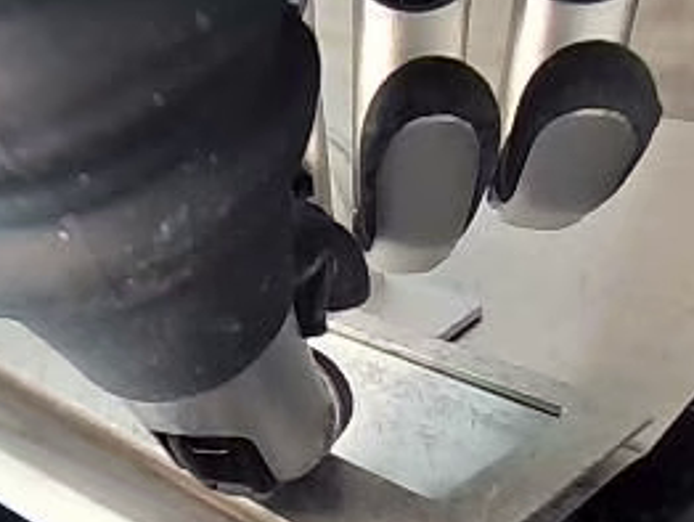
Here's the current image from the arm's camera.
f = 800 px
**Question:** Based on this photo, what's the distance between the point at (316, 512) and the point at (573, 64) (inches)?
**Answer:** Approximately 2.8 in.

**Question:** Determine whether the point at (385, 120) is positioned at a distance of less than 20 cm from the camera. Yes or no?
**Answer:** Yes.

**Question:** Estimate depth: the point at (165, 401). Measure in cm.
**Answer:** About 8.3 cm from the camera.

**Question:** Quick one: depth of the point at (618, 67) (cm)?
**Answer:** Somewhere near 12.9 cm.

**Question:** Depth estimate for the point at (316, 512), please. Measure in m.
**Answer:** About 0.109 m from the camera.

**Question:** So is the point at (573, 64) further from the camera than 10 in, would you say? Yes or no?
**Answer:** No.

